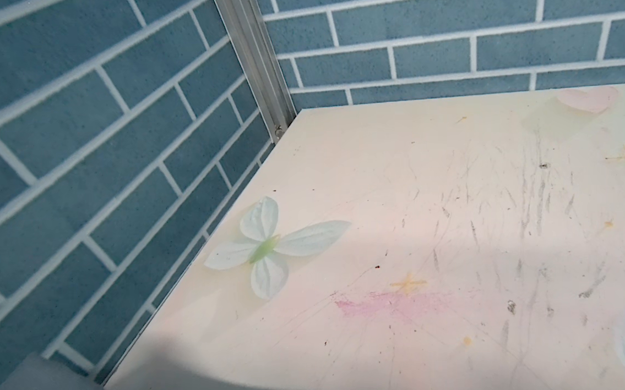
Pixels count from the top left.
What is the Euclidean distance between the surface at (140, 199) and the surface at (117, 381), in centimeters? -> roughly 15.7 centimeters
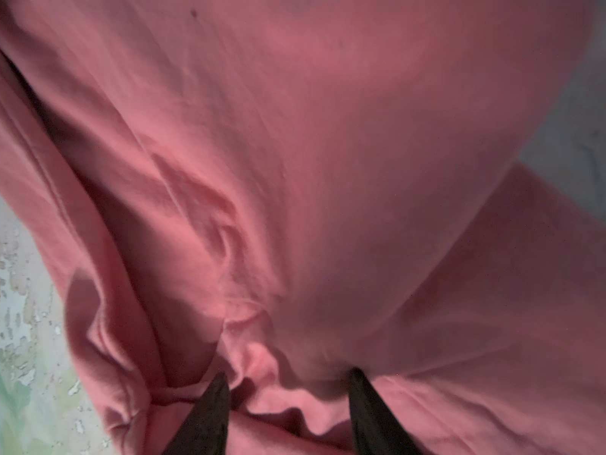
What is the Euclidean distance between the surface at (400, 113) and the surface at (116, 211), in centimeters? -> roughly 13.3 centimeters
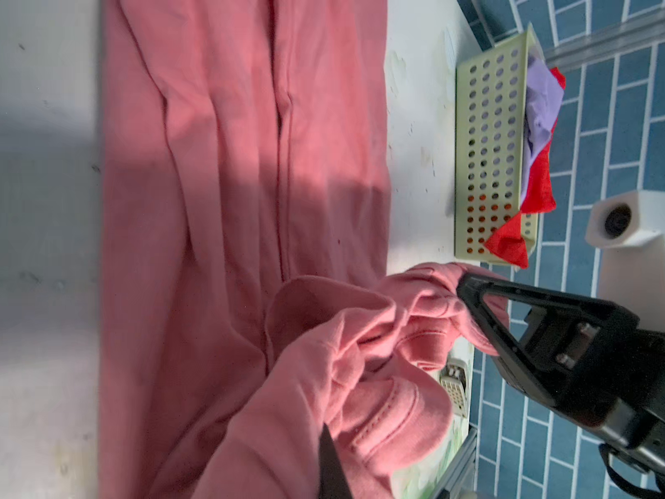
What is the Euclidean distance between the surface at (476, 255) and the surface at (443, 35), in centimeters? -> roughly 28.8 centimeters
